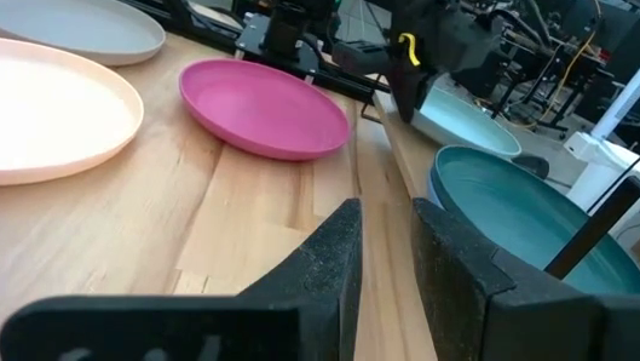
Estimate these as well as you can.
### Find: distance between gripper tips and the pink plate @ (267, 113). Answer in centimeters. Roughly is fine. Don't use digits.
thirty-nine centimetres

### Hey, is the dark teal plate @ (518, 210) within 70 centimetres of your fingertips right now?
yes

